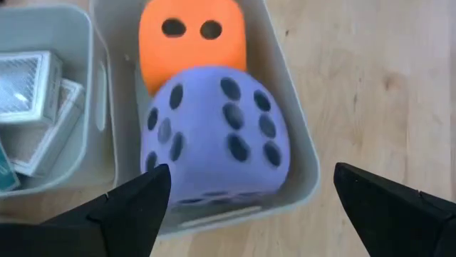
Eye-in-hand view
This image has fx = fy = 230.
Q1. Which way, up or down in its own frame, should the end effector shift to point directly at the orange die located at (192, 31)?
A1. Up.

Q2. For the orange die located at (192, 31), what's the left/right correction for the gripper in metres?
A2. Left: 0.04 m.

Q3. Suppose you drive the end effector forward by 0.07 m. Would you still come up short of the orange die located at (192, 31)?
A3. Yes.

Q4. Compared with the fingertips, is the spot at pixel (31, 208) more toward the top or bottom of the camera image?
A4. Bottom.

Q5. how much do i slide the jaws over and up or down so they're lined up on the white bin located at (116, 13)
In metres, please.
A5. Left: 0.10 m, up: 0.08 m.

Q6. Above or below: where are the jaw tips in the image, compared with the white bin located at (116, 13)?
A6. Below.

